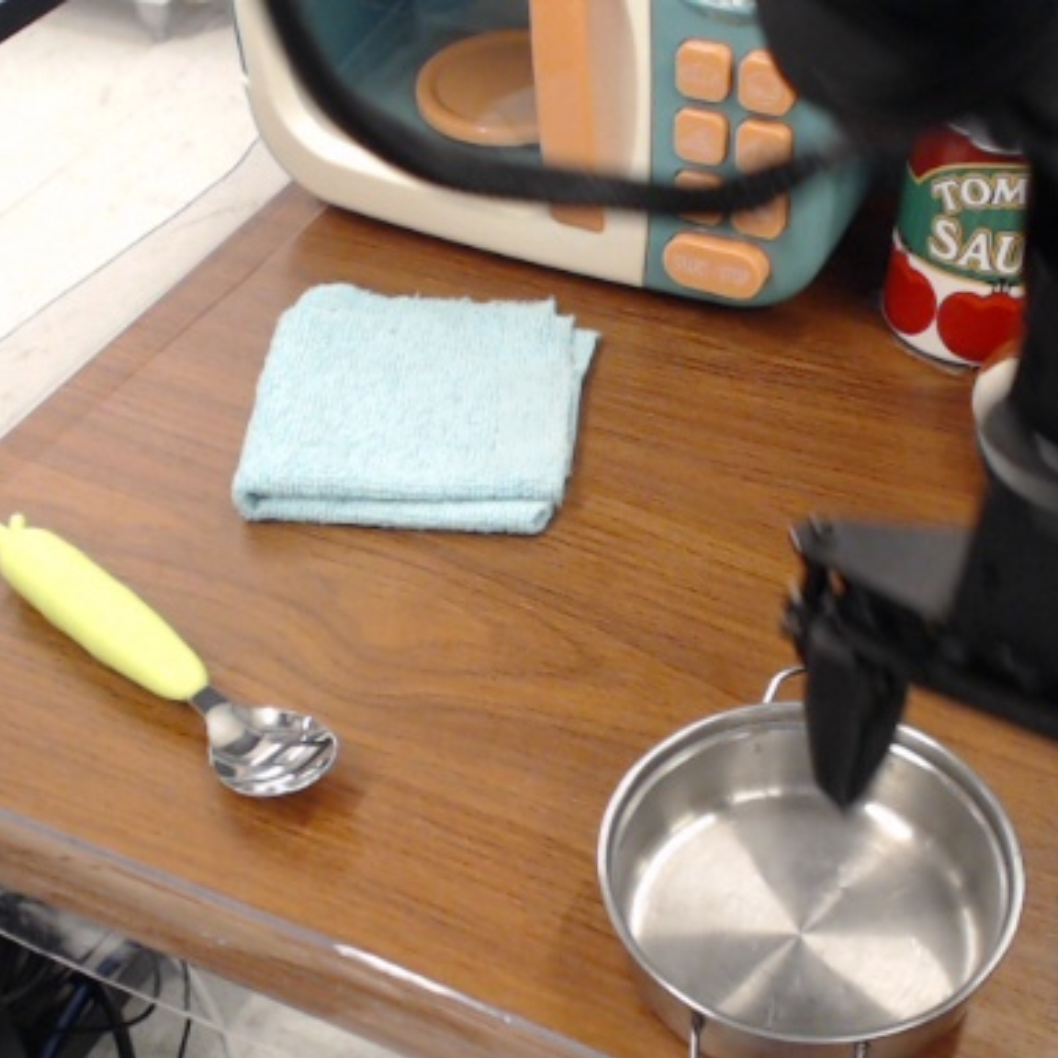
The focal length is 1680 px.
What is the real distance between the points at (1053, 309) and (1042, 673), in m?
0.07
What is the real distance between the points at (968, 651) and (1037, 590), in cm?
3.8
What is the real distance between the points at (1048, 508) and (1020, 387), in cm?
2.2
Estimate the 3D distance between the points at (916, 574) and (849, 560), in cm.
1.3
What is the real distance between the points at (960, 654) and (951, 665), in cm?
0.4
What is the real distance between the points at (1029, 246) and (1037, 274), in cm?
0.8
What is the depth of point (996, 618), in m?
0.32
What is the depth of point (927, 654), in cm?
34.3
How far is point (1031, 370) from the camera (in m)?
0.28
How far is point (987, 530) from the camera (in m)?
0.30
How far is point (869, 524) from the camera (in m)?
0.34
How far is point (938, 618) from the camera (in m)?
0.33
